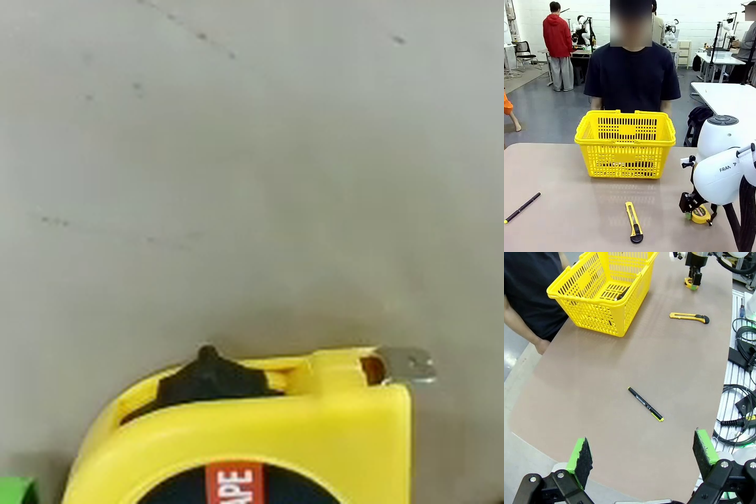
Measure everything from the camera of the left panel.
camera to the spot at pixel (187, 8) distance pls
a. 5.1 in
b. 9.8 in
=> a
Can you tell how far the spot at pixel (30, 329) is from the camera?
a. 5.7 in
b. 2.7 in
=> a
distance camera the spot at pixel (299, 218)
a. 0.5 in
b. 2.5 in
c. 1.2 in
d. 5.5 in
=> d
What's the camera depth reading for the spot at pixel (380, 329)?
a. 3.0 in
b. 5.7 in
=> b
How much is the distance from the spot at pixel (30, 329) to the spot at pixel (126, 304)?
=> 0.7 in.
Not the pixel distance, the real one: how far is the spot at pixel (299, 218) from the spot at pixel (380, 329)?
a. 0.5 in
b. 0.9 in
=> b
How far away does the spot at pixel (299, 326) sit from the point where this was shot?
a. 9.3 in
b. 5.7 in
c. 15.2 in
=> b
